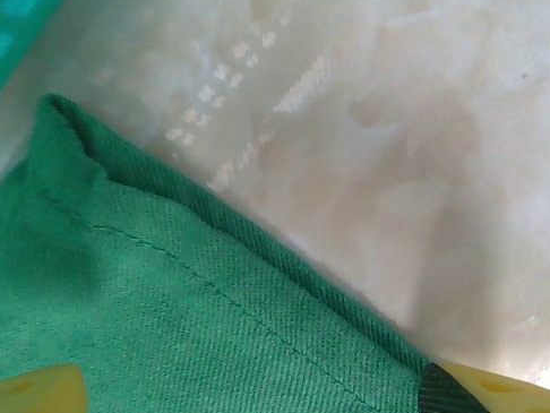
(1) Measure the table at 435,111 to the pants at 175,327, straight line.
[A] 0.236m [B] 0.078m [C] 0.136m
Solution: [B] 0.078m
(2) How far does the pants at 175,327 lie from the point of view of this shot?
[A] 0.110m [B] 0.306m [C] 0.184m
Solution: [A] 0.110m
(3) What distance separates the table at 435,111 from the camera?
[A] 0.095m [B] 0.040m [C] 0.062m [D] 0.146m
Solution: [A] 0.095m
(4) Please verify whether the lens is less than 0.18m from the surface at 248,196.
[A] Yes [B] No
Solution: [A] Yes
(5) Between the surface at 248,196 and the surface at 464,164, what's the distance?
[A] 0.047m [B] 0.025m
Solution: [A] 0.047m
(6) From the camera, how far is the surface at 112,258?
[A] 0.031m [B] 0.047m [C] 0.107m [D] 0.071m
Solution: [C] 0.107m
